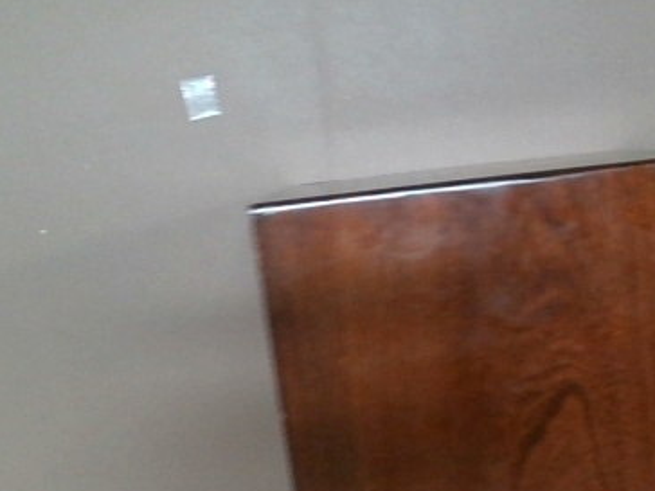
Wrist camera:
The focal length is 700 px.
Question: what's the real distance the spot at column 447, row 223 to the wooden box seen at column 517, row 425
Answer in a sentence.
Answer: They're about 117 millimeters apart.

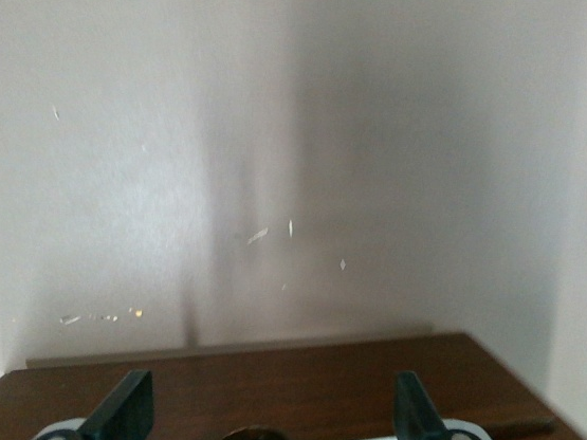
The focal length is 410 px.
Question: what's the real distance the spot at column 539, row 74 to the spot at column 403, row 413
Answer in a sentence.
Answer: They're about 272 millimeters apart.

